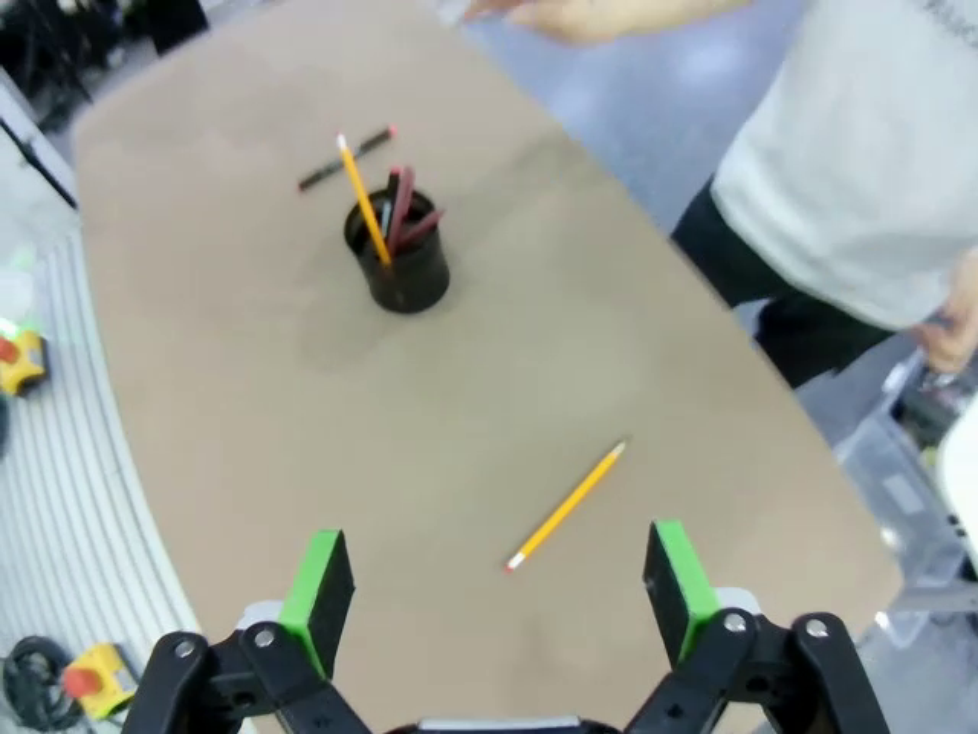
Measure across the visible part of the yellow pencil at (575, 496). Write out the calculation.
Physical size ~ 15.4 cm
Edge pixels: (507, 571), (627, 441)
Apparent size = sqrt((627 - 507)**2 + (571 - 441)**2) = 177 px
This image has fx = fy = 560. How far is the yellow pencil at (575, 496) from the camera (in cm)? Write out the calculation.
Distance from the camera = focal length * physical size / apparent size = 560 * 15.4 / 177 = 48.7 cm
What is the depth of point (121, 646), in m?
0.55
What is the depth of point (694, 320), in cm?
51.9
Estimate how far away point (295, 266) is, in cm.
55.7
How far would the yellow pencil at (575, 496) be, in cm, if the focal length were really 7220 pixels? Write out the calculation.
Distance from the camera = focal length * physical size / apparent size = 7220 * 15.4 / 177 = 628.2 cm
